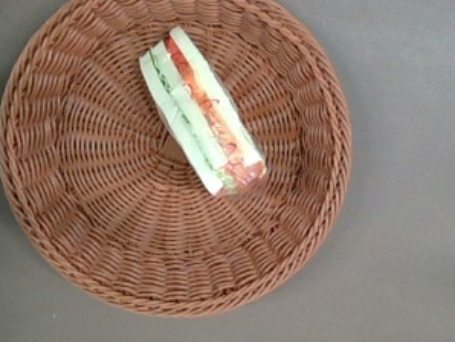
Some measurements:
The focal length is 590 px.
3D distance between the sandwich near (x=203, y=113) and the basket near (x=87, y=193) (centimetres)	16.1
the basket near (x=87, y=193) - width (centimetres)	29.1
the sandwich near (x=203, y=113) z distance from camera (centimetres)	44.4
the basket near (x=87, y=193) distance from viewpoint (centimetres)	54.0
